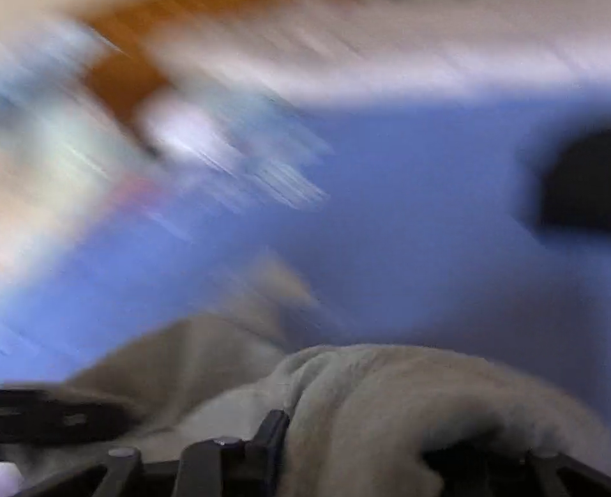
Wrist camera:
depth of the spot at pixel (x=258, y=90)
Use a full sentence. The distance between the lens and the spot at pixel (x=258, y=90) is 101.6 centimetres.
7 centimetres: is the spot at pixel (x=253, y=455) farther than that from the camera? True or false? True.
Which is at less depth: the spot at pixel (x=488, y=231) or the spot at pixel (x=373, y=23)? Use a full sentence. Between the spot at pixel (x=488, y=231) and the spot at pixel (x=373, y=23), the lens is nearest to the spot at pixel (x=488, y=231).
